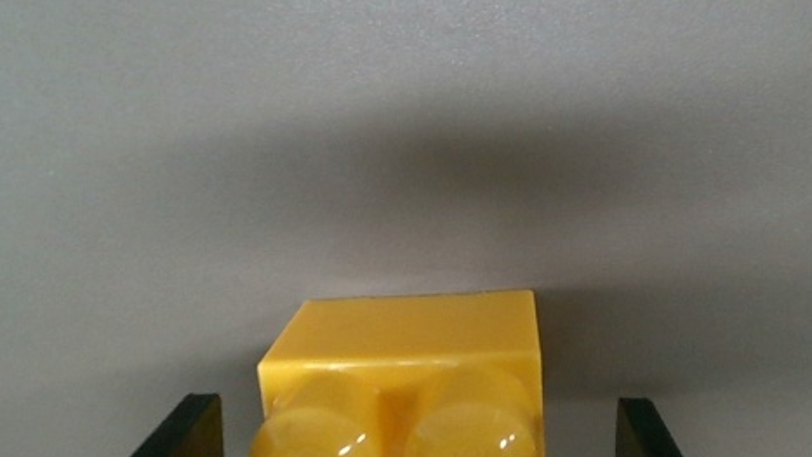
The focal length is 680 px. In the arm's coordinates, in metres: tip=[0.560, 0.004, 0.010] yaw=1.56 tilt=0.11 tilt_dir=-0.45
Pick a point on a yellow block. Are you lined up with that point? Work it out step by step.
Yellow block: pixel (406, 412)
Where the gripper would land: (422, 413)
Gap right in the image ≈ -0.002 m
Gap up in the image ≈ 0.010 m
Image right, in the arm's axes = (cos(yaw), sin(yaw)) = (cos(1.56), sin(1.56)) = (0.011, 1.000)
Image up, in the arm's axes = (-sin(yaw), cos(yaw)) = (-1.000, 0.011)
Move = gap right * image right + gap up * image up = -0.002 * (0.011, 1.000) + 0.010 * (-1.000, 0.011) = (-0.010, -0.002) m
Goal = tip + move = (0.560, 0.004) + (-0.010, -0.002) = (0.550, 0.002) m
Distance to move = sqrt((-0.010)^2 + (-0.002)^2) = 0.010 m
Lined up (within 0.02 m)? 0.010 < 0.02, so yes
